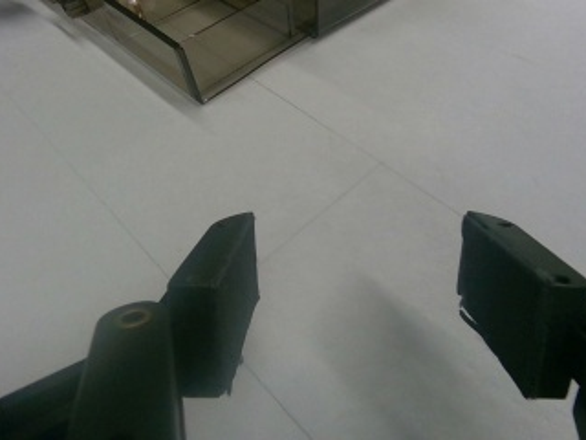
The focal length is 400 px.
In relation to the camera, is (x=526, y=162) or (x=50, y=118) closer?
(x=526, y=162)

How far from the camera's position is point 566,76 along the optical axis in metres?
0.189

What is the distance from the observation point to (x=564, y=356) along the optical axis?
65mm

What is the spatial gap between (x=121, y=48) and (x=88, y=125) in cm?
6.1

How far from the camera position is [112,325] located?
0.066 m

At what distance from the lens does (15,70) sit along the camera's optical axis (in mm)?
219

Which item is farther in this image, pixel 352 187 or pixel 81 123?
pixel 81 123

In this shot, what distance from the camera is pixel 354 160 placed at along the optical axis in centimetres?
16.8

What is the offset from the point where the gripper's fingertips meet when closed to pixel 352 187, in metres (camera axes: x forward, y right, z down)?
(0.048, 0.007, -0.019)

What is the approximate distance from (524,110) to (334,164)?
0.314 feet

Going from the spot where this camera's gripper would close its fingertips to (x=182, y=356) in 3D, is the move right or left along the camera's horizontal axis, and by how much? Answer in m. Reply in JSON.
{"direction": "left", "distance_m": 0.037}

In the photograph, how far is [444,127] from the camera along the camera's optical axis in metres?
0.175

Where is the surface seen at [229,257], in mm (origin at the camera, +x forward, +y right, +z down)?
(80, -12, 7)

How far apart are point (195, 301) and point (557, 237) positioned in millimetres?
135

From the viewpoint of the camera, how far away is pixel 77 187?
0.556ft

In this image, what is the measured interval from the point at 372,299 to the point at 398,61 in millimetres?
134

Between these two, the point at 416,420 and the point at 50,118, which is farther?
the point at 50,118

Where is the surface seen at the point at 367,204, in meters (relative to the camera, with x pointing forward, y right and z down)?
(0.154, 0.029, -0.006)

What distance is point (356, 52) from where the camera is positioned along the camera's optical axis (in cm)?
21.0

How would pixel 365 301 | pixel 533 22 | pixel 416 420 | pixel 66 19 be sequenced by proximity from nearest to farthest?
pixel 416 420, pixel 365 301, pixel 533 22, pixel 66 19

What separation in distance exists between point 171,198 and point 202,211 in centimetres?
1.5

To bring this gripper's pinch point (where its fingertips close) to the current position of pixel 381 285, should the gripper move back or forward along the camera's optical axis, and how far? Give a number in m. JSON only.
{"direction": "forward", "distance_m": 0.023}

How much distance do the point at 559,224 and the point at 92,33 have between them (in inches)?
10.18

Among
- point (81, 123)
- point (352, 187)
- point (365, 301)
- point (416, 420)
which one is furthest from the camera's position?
point (81, 123)

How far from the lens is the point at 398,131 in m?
0.176

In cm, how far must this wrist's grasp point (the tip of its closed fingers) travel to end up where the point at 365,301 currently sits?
3.0

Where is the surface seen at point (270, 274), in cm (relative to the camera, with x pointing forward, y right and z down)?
(14.1, -0.8, 1.9)
